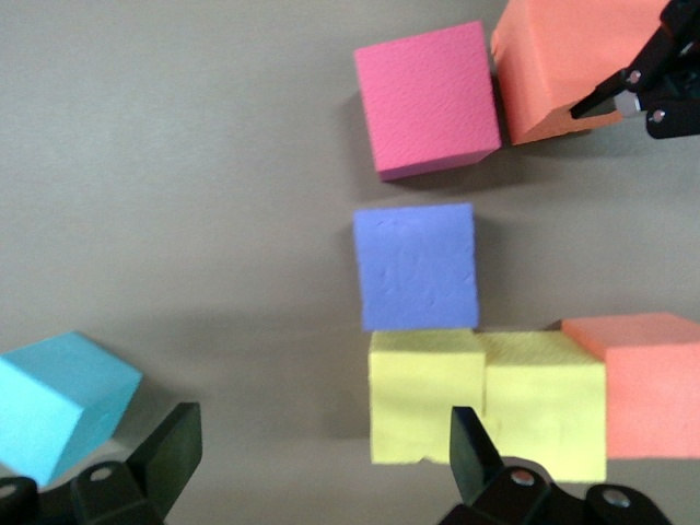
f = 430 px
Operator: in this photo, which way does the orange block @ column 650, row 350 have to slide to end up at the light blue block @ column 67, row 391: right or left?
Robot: left
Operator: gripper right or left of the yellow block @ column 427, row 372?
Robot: left
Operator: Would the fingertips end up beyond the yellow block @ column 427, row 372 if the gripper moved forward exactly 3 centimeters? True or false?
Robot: False.
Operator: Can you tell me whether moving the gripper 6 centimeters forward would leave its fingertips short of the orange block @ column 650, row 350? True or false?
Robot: False.
